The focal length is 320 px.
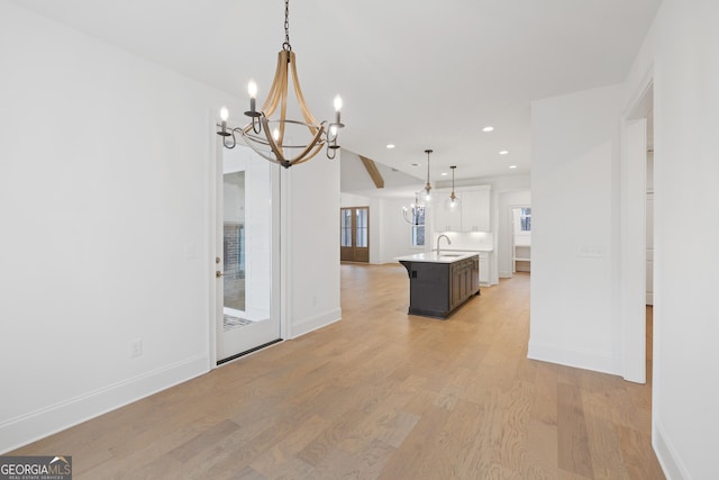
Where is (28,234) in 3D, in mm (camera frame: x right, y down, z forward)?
(-2115, -36, 2064)

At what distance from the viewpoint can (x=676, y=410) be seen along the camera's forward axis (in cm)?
169

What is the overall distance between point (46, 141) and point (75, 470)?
6.64 feet

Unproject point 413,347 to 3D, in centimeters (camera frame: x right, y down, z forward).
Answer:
(62, 124, 370)

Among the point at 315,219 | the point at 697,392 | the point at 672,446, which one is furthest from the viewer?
the point at 315,219

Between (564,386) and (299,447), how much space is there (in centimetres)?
230

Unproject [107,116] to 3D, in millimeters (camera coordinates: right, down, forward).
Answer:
(-1882, -922, 2410)

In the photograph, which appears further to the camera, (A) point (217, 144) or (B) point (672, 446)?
(A) point (217, 144)

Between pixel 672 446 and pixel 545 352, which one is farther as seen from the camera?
pixel 545 352

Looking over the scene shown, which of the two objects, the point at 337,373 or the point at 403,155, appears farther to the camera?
the point at 403,155

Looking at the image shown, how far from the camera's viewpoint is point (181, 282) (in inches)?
113

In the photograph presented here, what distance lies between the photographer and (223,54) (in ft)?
8.41

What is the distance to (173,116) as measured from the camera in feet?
9.21

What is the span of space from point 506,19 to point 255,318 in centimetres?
354

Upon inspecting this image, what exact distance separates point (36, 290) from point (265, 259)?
6.51 ft

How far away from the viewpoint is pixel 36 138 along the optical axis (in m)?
2.09

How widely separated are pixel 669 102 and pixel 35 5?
3.82m

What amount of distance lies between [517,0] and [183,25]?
218 cm

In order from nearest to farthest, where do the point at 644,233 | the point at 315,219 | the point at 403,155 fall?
the point at 644,233, the point at 315,219, the point at 403,155

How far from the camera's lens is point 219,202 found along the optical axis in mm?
3170

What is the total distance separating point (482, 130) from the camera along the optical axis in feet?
14.5

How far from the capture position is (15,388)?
2010mm

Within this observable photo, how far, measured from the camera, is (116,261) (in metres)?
2.47
